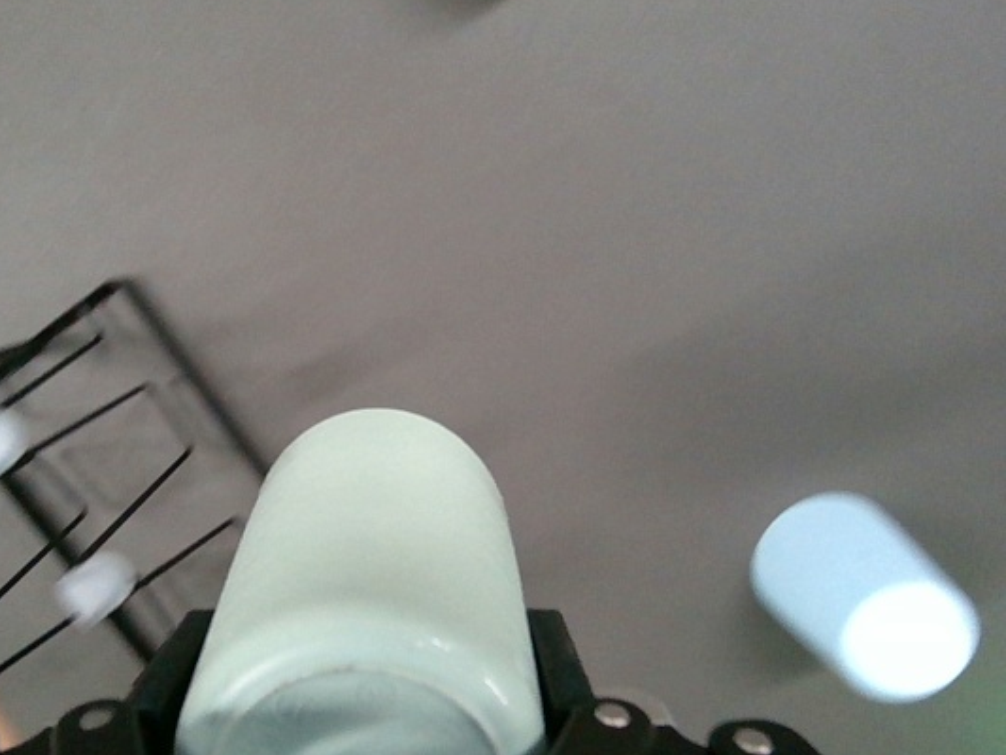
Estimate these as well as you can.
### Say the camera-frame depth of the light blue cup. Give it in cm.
31.8 centimeters

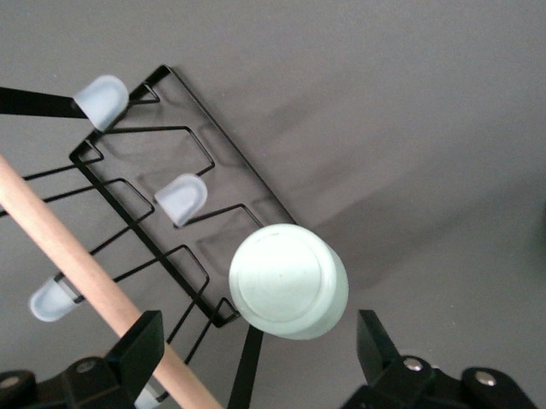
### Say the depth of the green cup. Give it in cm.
16.2 centimeters

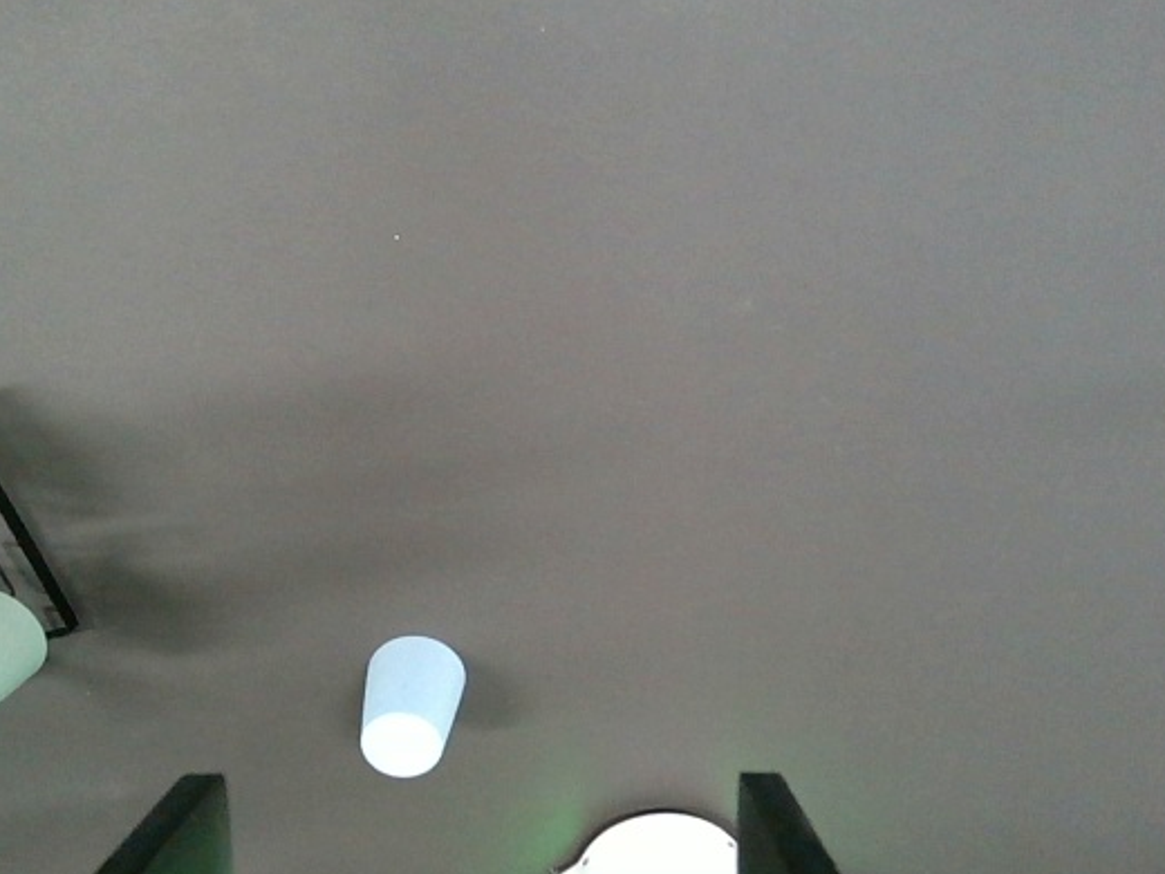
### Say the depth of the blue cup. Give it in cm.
59.6 centimeters

